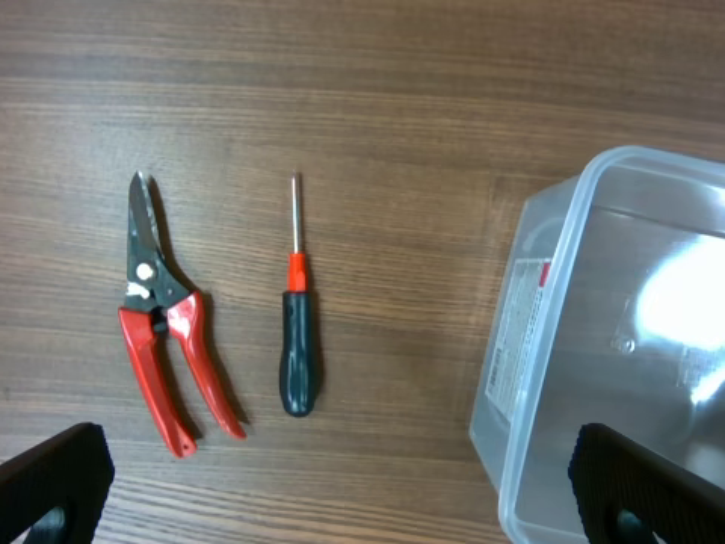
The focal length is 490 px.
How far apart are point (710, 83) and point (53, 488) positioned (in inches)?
15.08

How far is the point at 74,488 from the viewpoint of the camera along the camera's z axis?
82 mm

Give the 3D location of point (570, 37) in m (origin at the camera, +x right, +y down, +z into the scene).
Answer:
(0.127, -0.144, 0.303)

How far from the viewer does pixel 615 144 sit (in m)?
0.31

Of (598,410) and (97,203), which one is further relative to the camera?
(598,410)

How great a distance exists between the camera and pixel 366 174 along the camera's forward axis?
0.993ft

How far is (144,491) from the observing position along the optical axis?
0.31m

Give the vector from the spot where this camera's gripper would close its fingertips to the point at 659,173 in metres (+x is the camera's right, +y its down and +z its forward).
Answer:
(0.136, -0.078, 0.126)

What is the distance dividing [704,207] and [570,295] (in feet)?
0.33

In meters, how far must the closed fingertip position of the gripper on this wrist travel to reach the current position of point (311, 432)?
0.23

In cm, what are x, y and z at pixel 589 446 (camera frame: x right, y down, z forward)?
(4.2, 3.2, 9.1)

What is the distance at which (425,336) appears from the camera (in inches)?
12.23

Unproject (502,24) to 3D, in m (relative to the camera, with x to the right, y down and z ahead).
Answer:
(0.085, -0.150, 0.300)

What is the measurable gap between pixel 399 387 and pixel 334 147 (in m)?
0.15

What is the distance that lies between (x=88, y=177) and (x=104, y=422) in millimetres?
155

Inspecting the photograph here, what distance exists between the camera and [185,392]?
0.31m

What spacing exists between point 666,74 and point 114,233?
356 millimetres

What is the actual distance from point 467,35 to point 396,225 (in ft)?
0.41

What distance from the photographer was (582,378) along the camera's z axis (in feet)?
1.04

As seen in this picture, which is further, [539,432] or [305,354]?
[539,432]

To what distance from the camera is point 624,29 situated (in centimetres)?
30.4

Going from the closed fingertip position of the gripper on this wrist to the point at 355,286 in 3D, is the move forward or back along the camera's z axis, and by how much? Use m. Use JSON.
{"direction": "forward", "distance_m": 0.212}

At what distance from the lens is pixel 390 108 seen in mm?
301

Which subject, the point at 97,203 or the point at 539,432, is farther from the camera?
the point at 539,432

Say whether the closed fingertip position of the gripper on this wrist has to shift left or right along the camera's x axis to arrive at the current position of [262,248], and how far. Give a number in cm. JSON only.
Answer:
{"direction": "left", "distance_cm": 5.8}
